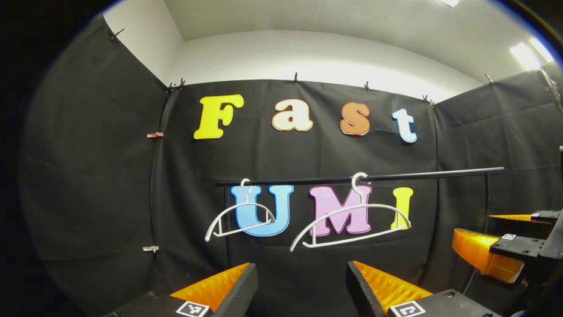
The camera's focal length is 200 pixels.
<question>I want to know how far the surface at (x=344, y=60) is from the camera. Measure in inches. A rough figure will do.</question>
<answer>61</answer>
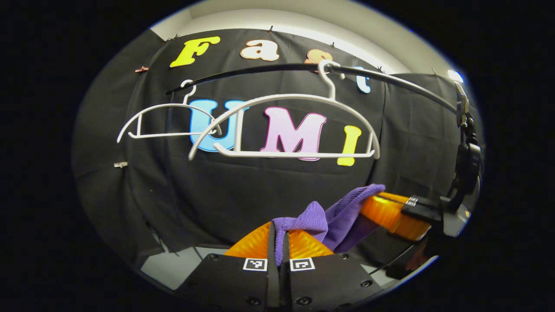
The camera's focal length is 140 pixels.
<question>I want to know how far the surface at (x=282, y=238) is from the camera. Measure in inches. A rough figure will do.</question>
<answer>4</answer>
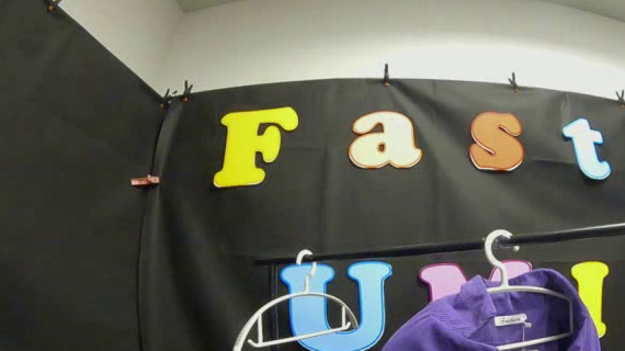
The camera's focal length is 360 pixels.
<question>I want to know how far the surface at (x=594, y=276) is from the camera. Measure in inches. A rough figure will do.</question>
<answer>32</answer>
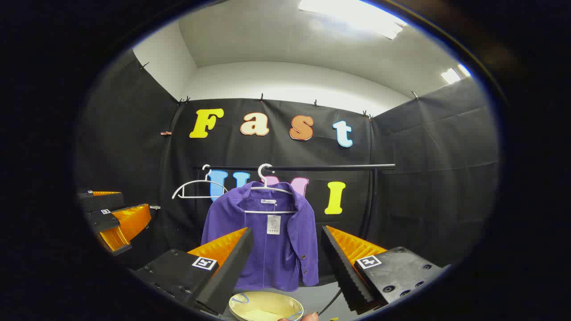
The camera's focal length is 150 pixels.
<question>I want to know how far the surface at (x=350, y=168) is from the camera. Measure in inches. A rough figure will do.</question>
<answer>14</answer>
